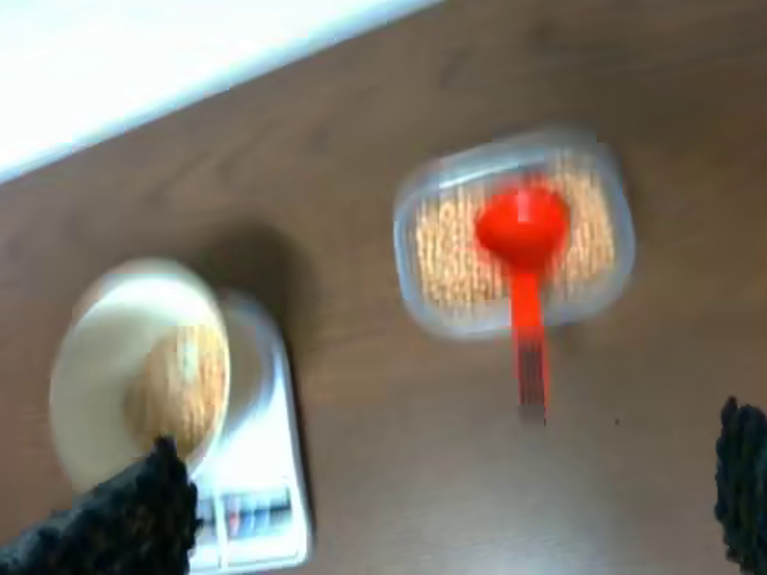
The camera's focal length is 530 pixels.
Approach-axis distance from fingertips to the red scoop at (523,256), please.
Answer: About 27.5 centimeters.
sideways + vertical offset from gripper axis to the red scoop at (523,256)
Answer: 6.1 centimeters right, then 7.1 centimeters down.
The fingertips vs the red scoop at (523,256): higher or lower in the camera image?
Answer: Lower.
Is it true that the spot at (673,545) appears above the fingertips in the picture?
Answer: No.
